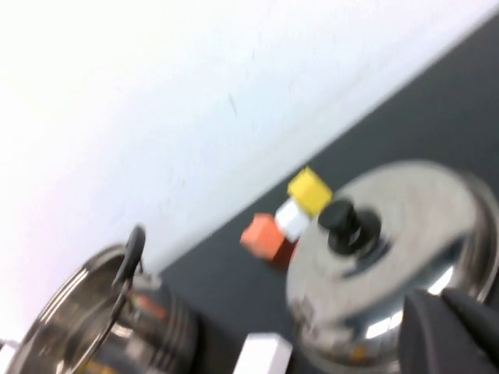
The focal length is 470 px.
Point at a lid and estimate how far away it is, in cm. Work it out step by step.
Pixel: (391, 257)
Edges: (297, 338), (485, 184)
Span in the image = sqrt((485 - 297)**2 + (338 - 184)**2) = 243 px
Actual span ~ 22.2 cm
Depth = focal length * actual span / span in the image = 470 * 22.2 / 243 = 42.9 cm
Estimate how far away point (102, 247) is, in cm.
80.6
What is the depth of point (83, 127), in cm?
66.9
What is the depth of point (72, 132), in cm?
67.4
